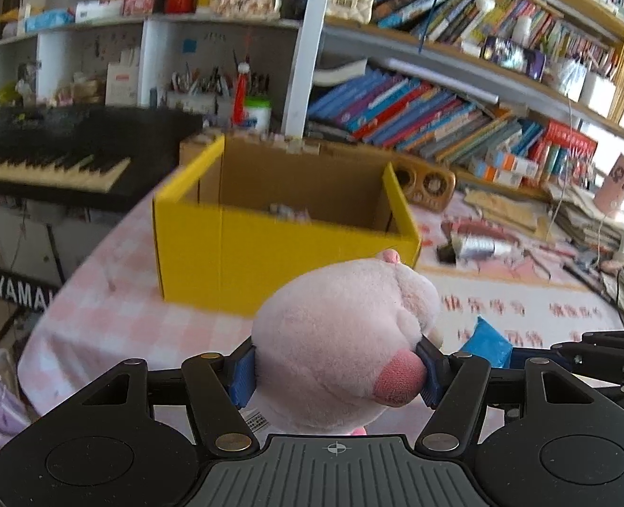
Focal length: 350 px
Operator: Next: the point at (447, 413) or the point at (521, 51), which is closer to the camera?
Robot: point at (447, 413)
Operator: Along the viewing direction, how far away is the point at (386, 19) (cm)? Roughly is fine. Leave out the unit.
Robot: 64
Operator: Now find how far the point at (447, 413) is from the point at (63, 361). [cm] Roughly is fine. Leave out the unit.
Robot: 38
Operator: Which is the more faraway one, the point at (515, 31) or the point at (80, 100)?
Robot: point at (80, 100)
